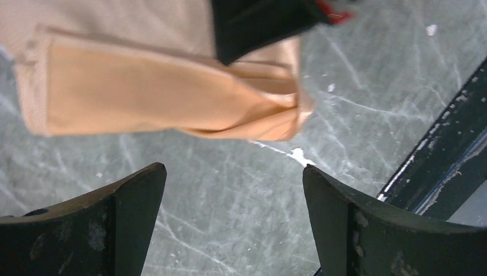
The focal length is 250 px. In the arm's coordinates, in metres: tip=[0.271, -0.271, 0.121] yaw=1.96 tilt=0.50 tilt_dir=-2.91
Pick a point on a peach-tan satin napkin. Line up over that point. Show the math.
Peach-tan satin napkin: at (120, 73)
Where the gripper would land: (228, 118)
Error right in the picture ~ -0.097 m
Error up in the picture ~ 0.042 m
Picture right, in the arm's axes = (cos(yaw), sin(yaw)) = (cos(1.96), sin(1.96)) = (-0.379, 0.925)
Picture up, in the arm's axes = (-sin(yaw), cos(yaw)) = (-0.925, -0.379)
Move = error right * picture right + error up * picture up = -0.097 * (-0.379, 0.925) + 0.042 * (-0.925, -0.379) = (-0.002, -0.106) m
New position = tip + move = (0.271, -0.271) + (-0.002, -0.106) = (0.269, -0.377) m
Length of the move = sqrt((-0.002)**2 + (-0.106)**2) = 0.106 m
Already lined up (within 0.02 m)? 0.106 >= 0.02, so no
